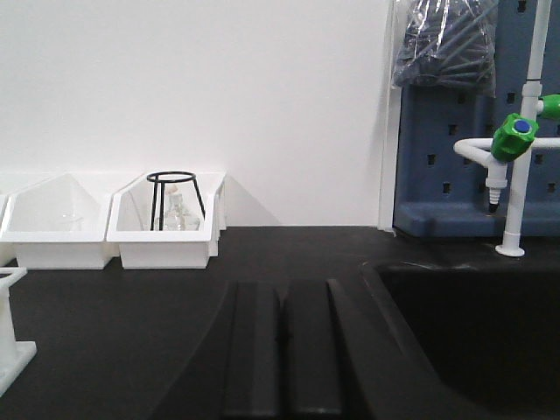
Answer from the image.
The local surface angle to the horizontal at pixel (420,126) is 89 degrees.
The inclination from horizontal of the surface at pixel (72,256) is 76 degrees.
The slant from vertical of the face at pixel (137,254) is 12 degrees.
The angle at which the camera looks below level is 16 degrees.
